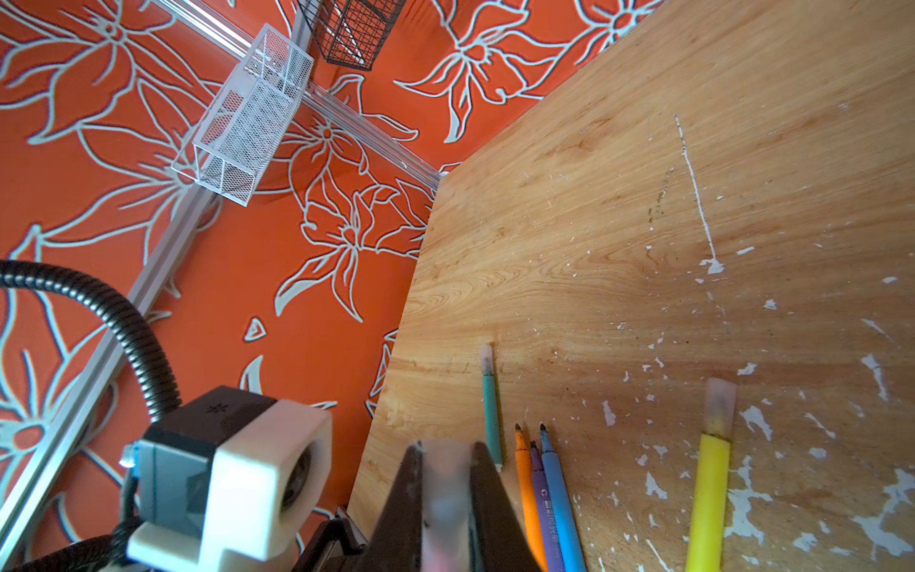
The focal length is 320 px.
- offset fingertips→the blue marker pen @ (551, 465), gripper frame, all three axes
I need it in inches. Answer in JSON. Use signs: + is left and up and forward.
- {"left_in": -3.8, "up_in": -7.3, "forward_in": 4.9}
